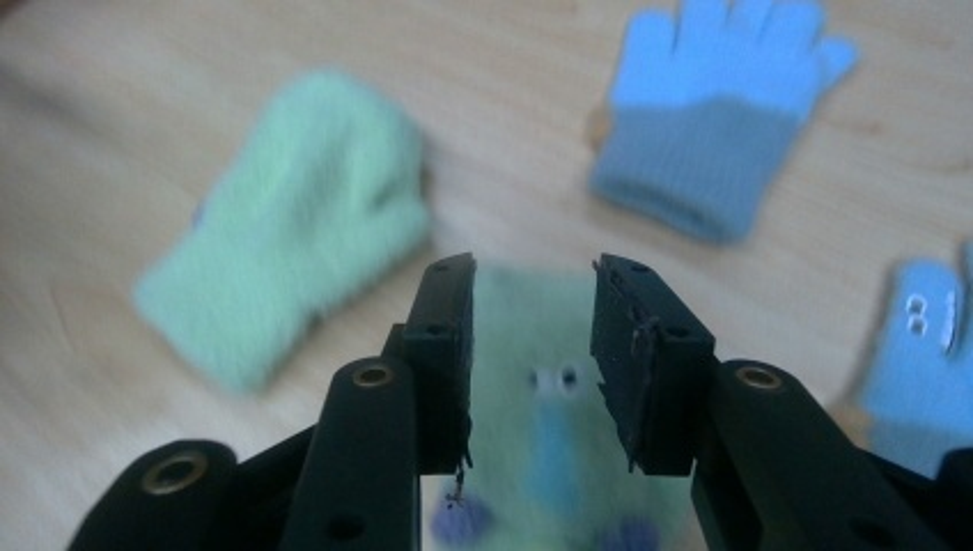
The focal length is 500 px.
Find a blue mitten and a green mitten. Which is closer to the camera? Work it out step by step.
Blue mitten: at (728, 72), depth ~ 19.6 cm
Green mitten: at (313, 221), depth ~ 17.0 cm
Comparison: 17.0 < 19.6
Closer: green mitten
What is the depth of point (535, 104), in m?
0.209
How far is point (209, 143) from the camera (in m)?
0.209
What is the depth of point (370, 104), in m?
0.179
